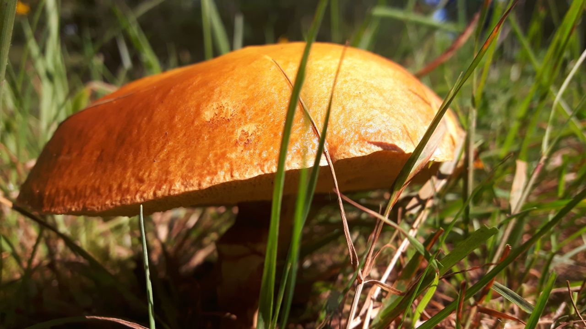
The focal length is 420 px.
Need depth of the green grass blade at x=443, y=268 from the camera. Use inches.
3.3 inches

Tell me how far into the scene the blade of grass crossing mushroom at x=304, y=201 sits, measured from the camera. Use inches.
2.7 inches

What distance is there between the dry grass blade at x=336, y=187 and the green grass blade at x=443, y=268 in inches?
1.1 inches

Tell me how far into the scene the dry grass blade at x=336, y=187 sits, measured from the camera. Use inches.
3.2 inches

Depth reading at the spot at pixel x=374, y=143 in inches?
3.3 inches

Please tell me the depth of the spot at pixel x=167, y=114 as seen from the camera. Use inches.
3.5 inches

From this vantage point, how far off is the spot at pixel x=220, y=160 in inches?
3.1 inches

